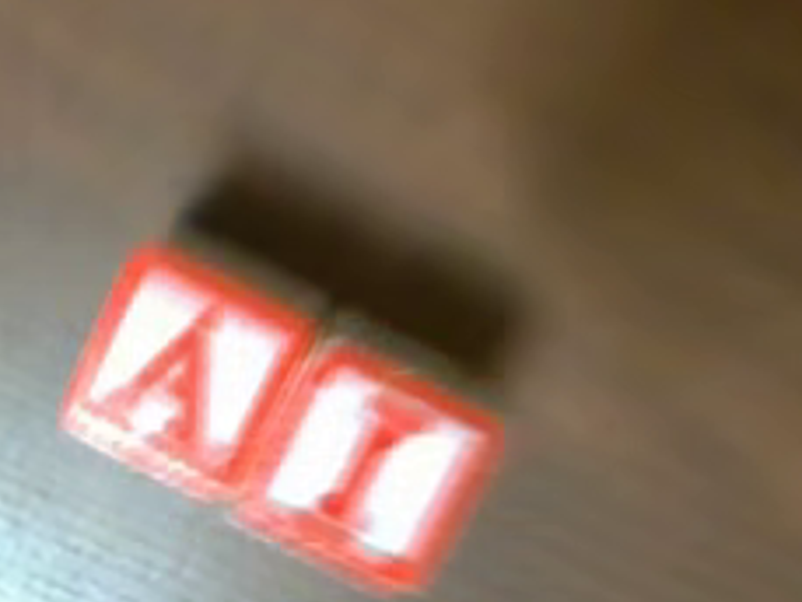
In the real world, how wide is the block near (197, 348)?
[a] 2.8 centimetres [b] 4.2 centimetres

[a]

